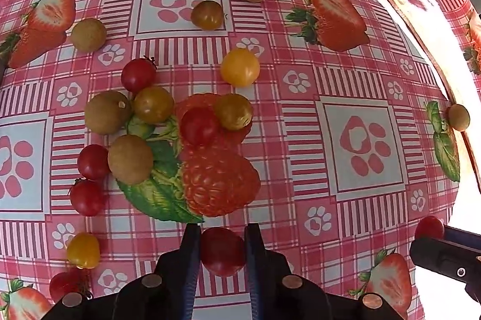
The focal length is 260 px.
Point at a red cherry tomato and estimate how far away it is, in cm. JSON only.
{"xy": [221, 248], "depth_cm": 11.0}
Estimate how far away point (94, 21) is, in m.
0.140
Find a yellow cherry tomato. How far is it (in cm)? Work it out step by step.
Position in the image: (240, 66)
Opposite edges: (223, 57), (256, 78)
Size in pixels = √((256 - 223)² + (78 - 57)²) = 39 px
Actual size ≈ 2.3 cm
Distance = focal length · actual size / size in pixels = 260 · 2.3 / 39 = 15.3 cm
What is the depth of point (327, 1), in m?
0.191
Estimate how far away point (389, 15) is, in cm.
20.3
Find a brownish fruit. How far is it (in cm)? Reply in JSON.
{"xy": [108, 110], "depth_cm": 12.9}
